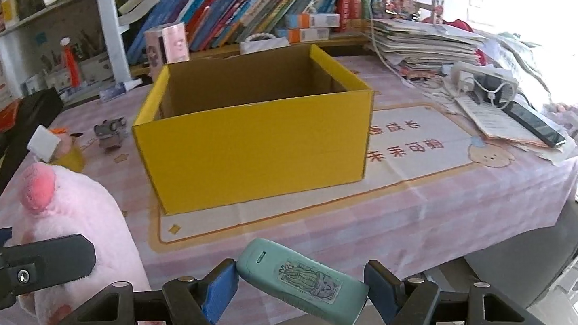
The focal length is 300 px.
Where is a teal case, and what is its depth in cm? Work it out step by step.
Position in the image: (302, 283)
Opposite edges: (290, 304), (311, 259)
Span in the image = sqrt((311 - 290)^2 + (304 - 259)^2) = 50 px
Physical span: about 2.1 cm
Distance from the camera = focal length * physical span / span in the image = 300 * 2.1 / 50 = 12.6 cm
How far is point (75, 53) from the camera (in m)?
0.683
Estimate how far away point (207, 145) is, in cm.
27.9
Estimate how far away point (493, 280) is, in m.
0.938
